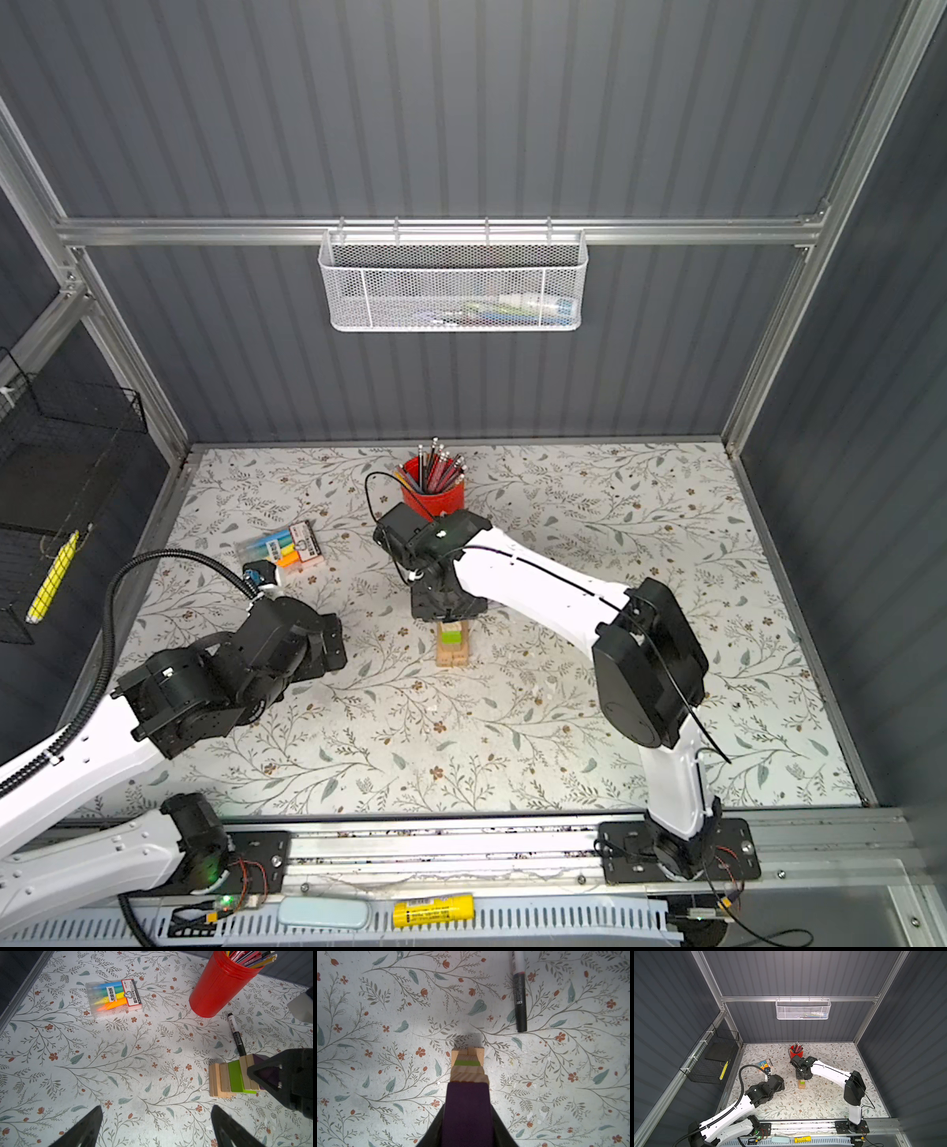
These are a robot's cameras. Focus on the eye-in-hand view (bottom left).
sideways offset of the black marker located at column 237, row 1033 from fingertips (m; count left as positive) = -0.255
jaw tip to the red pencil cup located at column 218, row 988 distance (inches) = 11.7
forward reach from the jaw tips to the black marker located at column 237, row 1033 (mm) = 261
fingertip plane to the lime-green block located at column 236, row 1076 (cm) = 11.6
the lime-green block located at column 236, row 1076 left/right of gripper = right
